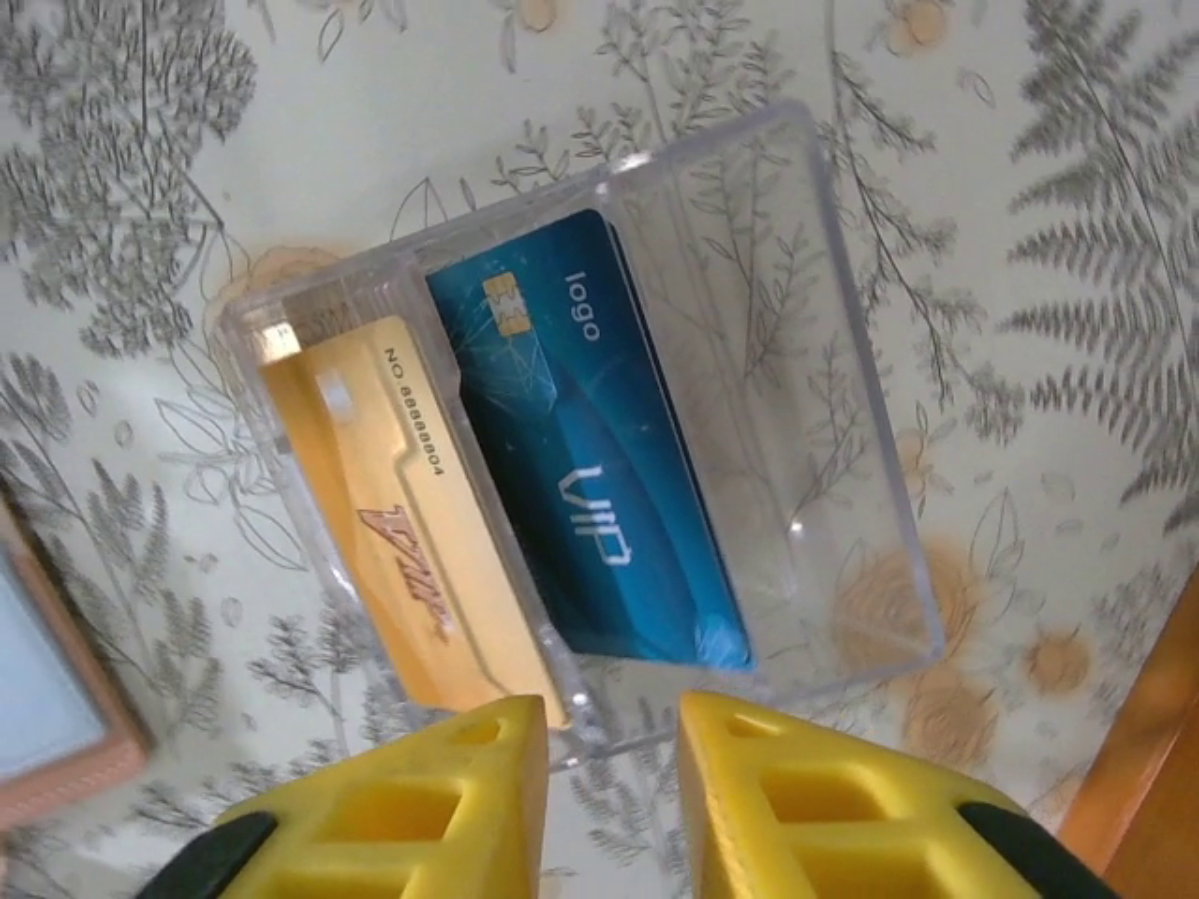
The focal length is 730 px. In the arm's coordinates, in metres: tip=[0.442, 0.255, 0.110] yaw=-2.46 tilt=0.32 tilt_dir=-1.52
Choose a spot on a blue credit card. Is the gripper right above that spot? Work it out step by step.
Blue credit card: at (568, 403)
Where the gripper would land: (554, 569)
Offset right in the picture ≈ 0.003 m
Offset up in the picture ≈ 0.035 m
Picture right, in the arm's axes = (cos(yaw), sin(yaw)) = (cos(-2.46), sin(-2.46)) = (-0.777, -0.630)
Picture up, in the arm's axes = (-sin(yaw), cos(yaw)) = (0.630, -0.777)
Move = offset right × picture right + offset up × picture up = 0.003 × (-0.777, -0.630) + 0.035 × (0.630, -0.777) = (0.020, -0.029) m
New position = tip + move = (0.442, 0.255) + (0.020, -0.029) = (0.462, 0.226) m
Length of the move = √(0.020² + (-0.029)²) = 0.035 m
Lined up (within 0.02 m)? 0.035 ≥ 0.02, so no
